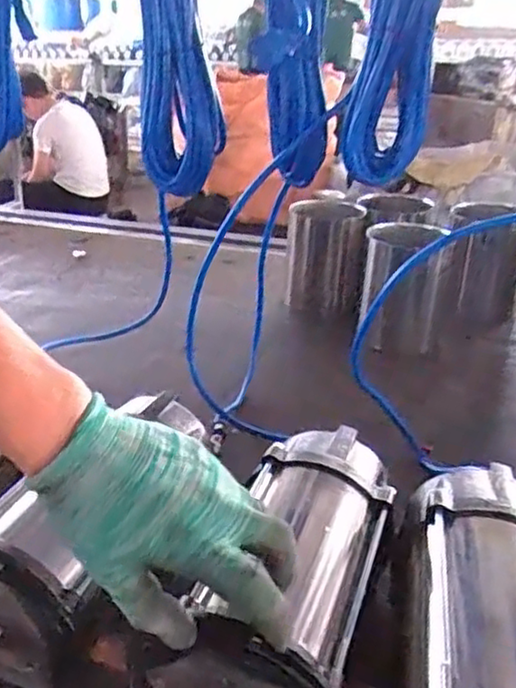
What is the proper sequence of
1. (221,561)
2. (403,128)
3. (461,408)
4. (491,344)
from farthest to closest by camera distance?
(491,344) → (461,408) → (403,128) → (221,561)

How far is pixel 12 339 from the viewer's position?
37.0 cm

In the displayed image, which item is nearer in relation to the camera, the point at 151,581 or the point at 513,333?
the point at 151,581

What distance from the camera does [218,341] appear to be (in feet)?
3.553

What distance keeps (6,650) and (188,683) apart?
0.485 feet

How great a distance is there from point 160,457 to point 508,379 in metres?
0.717

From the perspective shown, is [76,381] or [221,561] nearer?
[221,561]

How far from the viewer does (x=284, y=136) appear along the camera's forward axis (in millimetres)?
692

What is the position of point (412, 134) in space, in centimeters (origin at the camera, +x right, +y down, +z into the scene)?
(14.2, -19.6, 65.2)

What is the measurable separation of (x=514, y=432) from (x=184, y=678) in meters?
0.555

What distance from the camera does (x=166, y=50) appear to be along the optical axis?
2.082 ft

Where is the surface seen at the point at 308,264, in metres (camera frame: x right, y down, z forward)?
(0.079, -0.130, 1.126)

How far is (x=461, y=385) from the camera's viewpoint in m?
0.964

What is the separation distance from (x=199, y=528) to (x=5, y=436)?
0.120 metres

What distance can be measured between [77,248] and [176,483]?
3.706ft

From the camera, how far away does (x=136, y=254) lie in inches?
56.27

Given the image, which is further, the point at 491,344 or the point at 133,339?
the point at 491,344

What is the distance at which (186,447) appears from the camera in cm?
40.0

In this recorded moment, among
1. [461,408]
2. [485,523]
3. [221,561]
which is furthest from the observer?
[461,408]

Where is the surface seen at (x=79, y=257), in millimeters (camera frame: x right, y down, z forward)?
(-378, -181, 1381)

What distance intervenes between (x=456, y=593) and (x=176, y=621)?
0.220 m

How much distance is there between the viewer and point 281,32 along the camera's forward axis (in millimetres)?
588

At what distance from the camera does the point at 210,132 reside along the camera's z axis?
0.668 m
